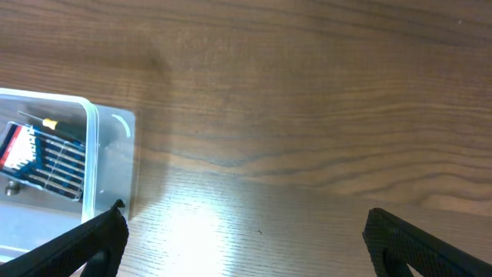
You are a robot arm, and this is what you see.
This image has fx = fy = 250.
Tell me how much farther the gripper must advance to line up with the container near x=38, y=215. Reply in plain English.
Looks like 22 cm.
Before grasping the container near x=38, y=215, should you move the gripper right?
No
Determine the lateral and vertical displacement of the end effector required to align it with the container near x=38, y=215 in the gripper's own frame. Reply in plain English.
Shift 31 cm to the left and 19 cm down.
